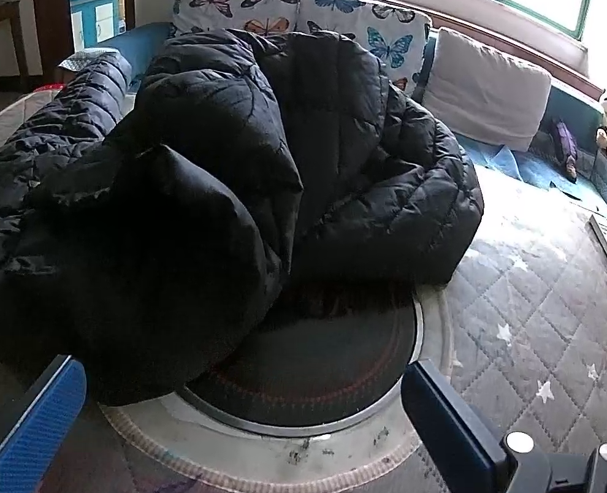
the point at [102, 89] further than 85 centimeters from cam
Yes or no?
no
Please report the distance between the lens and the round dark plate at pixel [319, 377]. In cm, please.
~25.6 centimeters
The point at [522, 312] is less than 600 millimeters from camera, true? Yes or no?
yes
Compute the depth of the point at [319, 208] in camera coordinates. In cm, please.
~29.1 centimeters
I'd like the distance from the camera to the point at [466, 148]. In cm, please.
~149.2 centimeters
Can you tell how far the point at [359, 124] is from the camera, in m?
~0.297 meters
